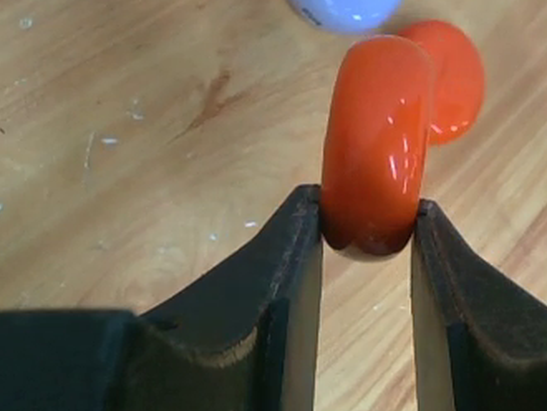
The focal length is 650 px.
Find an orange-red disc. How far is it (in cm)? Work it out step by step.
Pixel: (451, 50)
Edge pixels: (432, 19), (465, 131)
Apparent size = √((465 − 432)² + (131 − 19)²) = 117 px
Physical size ≈ 4.5 cm
Distance from the camera = focal length × physical size ÷ apparent size = 650 × 4.5 ÷ 117 = 25.0 cm
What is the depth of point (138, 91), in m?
0.198
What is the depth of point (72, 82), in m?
0.186
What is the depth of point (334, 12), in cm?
22.1
